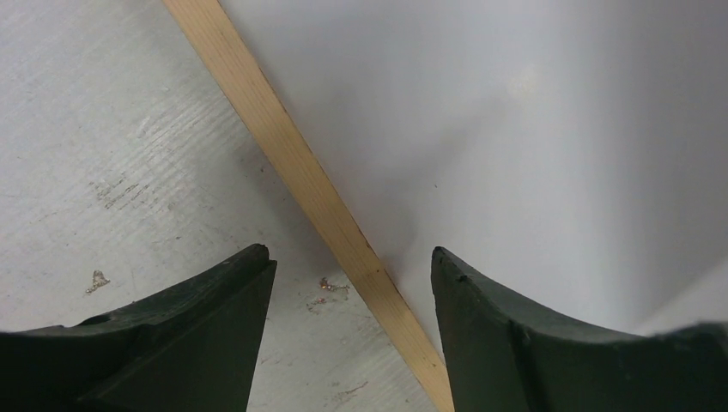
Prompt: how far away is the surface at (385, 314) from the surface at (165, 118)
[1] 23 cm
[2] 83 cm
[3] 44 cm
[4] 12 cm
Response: 4

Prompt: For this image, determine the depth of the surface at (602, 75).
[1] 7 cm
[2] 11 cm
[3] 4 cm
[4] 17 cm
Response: 4

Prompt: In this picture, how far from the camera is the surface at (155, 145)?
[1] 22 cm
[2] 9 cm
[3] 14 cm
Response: 3

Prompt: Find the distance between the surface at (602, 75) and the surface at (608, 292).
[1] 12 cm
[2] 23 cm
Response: 1

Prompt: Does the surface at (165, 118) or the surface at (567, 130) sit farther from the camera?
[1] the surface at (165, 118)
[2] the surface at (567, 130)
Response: 2

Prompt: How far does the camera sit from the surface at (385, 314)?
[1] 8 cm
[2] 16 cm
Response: 2

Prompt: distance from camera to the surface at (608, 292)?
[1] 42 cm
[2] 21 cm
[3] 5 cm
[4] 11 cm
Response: 2

